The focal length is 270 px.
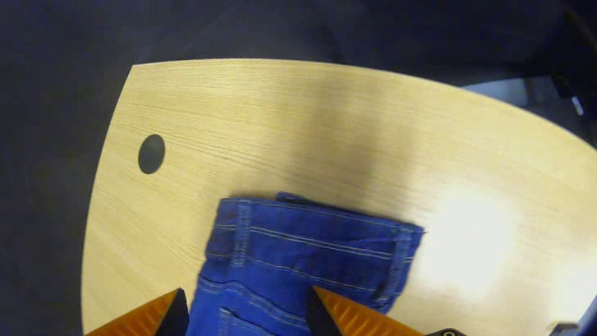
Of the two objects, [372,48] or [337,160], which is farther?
[372,48]

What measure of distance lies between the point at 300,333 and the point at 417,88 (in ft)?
0.836

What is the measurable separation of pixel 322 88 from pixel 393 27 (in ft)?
1.720

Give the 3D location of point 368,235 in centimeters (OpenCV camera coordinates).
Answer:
(5.5, 5.6, 18.9)

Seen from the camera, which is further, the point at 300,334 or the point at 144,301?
the point at 144,301

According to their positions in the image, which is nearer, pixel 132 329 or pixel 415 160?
pixel 132 329

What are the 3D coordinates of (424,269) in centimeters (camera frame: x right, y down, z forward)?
(10.6, 8.6, 18.0)

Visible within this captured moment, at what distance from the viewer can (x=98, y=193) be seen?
13.33 inches

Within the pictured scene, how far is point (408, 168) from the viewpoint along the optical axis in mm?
201

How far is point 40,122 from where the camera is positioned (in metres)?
0.221

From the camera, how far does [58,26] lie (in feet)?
0.586

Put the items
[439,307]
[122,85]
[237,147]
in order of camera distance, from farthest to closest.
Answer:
[122,85], [237,147], [439,307]

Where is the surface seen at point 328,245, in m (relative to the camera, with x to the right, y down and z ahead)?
(0.025, 0.066, 0.194)

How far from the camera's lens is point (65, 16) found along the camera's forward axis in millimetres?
177

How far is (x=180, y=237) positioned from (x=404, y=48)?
72.2 cm

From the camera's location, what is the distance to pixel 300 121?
0.785ft

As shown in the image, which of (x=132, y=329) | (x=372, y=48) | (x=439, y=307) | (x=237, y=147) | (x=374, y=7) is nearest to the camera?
(x=132, y=329)

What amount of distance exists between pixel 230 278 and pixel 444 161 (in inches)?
8.42

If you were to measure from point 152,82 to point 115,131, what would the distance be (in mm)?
111

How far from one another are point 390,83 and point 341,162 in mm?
94

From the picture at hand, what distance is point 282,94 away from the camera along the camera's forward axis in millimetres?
251

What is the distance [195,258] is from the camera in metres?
0.251

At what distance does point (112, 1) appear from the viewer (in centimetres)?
23.0
